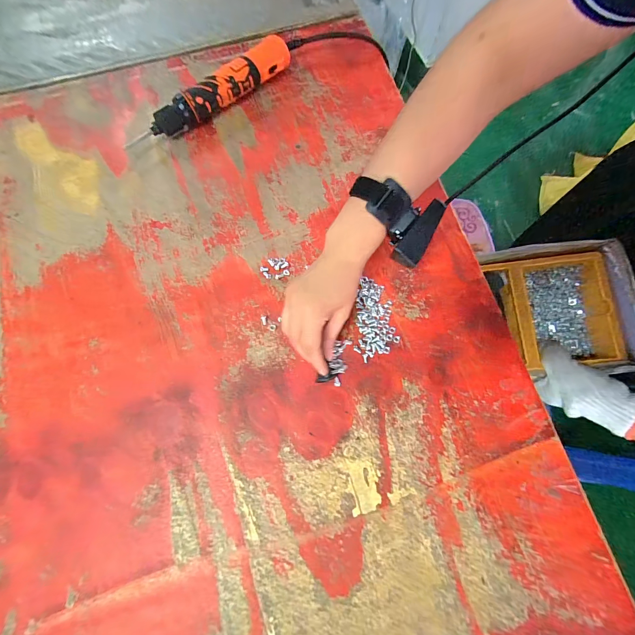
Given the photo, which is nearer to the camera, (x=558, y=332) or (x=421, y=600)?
(x=421, y=600)

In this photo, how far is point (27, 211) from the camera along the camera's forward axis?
0.411m

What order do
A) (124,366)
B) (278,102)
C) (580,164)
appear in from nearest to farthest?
(124,366) < (278,102) < (580,164)

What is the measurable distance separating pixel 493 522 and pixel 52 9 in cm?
101.5

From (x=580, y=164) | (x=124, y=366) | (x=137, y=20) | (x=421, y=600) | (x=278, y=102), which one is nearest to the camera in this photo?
(x=421, y=600)

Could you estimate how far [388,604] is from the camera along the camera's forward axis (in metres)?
0.298

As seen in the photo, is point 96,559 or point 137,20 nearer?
point 96,559

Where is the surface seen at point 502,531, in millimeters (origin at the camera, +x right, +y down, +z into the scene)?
(200, 231, 314)

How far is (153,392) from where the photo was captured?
348 mm

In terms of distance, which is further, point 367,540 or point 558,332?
point 558,332

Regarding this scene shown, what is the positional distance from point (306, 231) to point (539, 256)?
0.328 meters

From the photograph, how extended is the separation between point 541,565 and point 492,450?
11.7 centimetres

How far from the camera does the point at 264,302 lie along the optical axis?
373 millimetres

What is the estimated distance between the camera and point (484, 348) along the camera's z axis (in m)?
0.358

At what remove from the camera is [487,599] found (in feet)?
0.983

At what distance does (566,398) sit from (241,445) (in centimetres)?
39.9

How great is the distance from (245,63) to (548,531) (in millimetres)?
703

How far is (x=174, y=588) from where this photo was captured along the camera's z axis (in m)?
0.301

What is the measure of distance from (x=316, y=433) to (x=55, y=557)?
302mm

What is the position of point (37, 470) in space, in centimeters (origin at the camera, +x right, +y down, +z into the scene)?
(-31.4, 17.2, 32.7)

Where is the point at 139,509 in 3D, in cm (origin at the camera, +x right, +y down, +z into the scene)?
(-19.4, 20.9, 31.7)

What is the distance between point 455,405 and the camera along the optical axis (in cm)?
34.3

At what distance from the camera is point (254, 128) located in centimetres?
44.3
